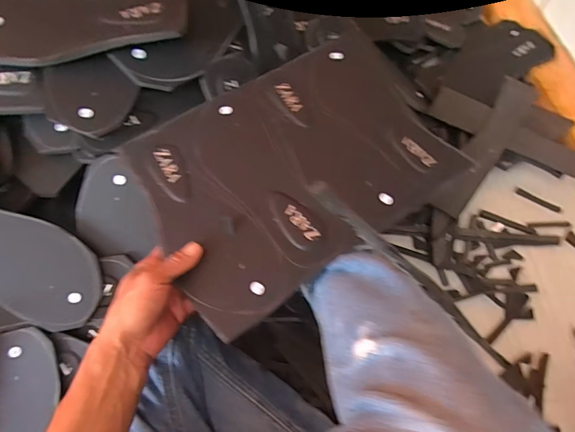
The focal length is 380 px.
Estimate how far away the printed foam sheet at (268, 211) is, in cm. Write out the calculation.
Opposite edges: (165, 251), (402, 82)
Real size ≈ 34.6 cm
Size in pixels = √((402 − 165)² + (251 − 82)²) = 291 px
Distance from the camera = focal length × real size / size in pixels = 380 × 34.6 / 291 = 45.2 cm
